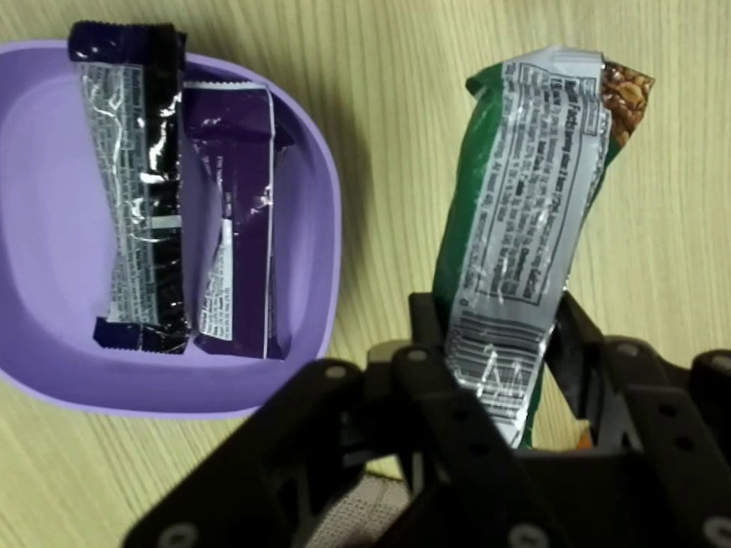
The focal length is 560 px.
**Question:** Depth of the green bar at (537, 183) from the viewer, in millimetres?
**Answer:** 138 mm

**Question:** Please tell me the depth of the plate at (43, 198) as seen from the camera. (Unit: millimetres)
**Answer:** 285 mm

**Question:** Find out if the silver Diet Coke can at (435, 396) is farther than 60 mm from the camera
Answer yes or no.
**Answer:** Not in this picture

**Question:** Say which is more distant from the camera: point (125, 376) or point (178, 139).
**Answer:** Point (125, 376)

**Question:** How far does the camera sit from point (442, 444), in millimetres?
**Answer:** 88 mm

